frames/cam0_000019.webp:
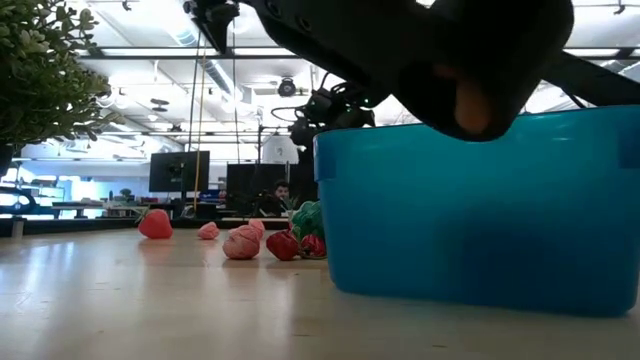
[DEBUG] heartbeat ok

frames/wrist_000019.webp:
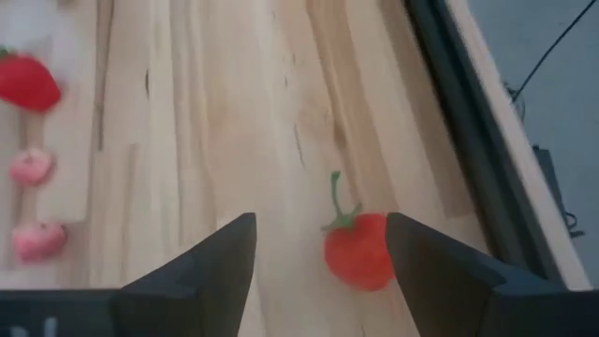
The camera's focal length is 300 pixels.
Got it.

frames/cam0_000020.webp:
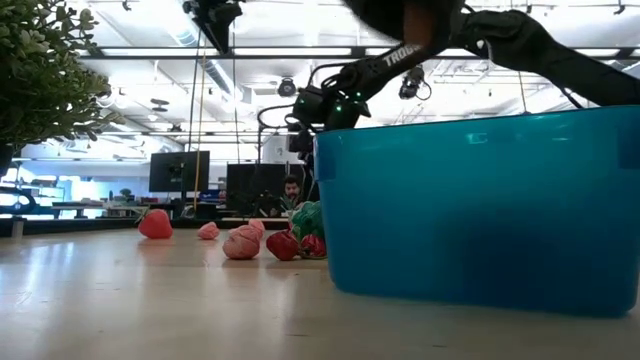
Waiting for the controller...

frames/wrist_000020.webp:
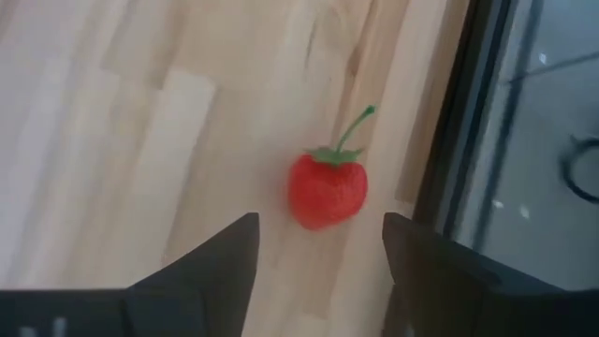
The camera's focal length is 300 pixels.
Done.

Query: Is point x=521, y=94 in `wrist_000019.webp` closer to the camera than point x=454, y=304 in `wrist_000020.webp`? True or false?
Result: false
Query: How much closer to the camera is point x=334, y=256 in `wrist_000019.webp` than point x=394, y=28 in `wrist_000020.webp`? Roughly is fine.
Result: 28 millimetres
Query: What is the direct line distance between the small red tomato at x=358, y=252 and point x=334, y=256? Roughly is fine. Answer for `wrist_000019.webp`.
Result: 13 millimetres
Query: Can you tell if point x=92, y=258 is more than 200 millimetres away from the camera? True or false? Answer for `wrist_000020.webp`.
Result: false
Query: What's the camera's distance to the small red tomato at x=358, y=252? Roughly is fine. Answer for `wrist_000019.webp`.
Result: 147 millimetres
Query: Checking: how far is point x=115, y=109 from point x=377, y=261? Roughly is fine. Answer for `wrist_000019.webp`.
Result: 224 millimetres
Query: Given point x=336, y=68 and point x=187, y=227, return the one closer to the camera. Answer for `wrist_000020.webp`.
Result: point x=187, y=227
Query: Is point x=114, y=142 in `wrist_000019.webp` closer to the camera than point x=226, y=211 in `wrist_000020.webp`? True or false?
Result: false
